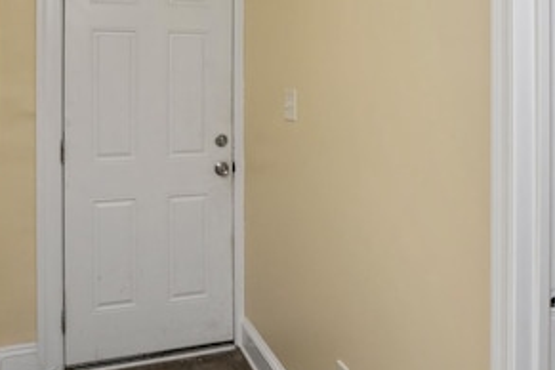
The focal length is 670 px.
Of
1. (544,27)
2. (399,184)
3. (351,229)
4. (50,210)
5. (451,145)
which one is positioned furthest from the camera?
(50,210)

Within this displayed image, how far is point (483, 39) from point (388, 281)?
80 cm

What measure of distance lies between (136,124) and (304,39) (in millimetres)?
1172

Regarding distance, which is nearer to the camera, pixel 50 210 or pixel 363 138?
pixel 363 138

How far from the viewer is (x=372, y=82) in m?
1.92

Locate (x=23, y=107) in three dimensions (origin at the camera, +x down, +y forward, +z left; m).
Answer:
(-0.36, 3.26, 1.10)

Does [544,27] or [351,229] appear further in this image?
[351,229]

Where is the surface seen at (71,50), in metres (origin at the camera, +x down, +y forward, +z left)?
(-0.63, 3.29, 0.92)

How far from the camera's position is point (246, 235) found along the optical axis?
11.6ft

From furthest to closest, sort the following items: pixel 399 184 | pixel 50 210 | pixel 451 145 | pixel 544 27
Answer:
pixel 50 210
pixel 399 184
pixel 451 145
pixel 544 27

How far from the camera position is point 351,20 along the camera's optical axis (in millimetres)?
2064

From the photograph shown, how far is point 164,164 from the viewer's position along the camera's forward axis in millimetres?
3453

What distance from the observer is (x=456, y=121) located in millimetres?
1468

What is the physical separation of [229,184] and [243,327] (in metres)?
0.72

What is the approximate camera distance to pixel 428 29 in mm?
1579

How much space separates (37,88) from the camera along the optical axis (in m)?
3.27

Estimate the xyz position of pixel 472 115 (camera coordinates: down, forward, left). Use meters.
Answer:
(-0.15, 1.40, -0.42)

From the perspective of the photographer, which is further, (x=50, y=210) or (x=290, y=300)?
(x=50, y=210)

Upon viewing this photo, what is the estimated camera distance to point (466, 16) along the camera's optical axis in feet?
4.59

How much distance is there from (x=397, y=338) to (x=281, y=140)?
1.25 m

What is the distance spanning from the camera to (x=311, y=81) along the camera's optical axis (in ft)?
8.08

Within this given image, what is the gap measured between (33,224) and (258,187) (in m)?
1.01

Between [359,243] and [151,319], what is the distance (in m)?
1.74
